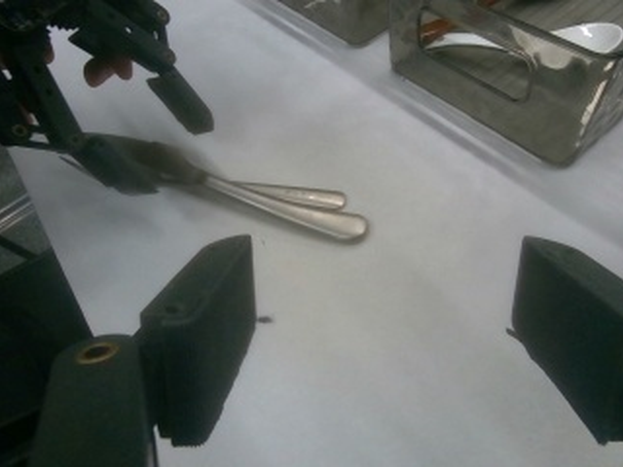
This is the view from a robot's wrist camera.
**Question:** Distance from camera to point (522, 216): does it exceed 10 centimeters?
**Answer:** yes

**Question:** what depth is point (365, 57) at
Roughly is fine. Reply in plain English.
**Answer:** The depth of point (365, 57) is 33 centimeters.

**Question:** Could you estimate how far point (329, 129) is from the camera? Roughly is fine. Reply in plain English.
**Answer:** The image puts point (329, 129) at a depth of 29 centimeters.

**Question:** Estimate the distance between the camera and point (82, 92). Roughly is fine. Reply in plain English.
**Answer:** By my estimate, point (82, 92) is 37 centimeters from the camera.

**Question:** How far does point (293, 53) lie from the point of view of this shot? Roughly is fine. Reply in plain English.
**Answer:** The depth of point (293, 53) is 35 centimeters.

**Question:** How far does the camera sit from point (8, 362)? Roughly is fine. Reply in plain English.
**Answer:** Point (8, 362) appears at a camera distance of 27 centimeters.

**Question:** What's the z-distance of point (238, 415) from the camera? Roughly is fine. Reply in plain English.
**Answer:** Measured from the camera, point (238, 415) is 20 centimeters away.

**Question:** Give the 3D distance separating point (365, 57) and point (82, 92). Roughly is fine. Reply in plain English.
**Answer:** The direct distance between point (365, 57) and point (82, 92) works out to 24 centimeters.

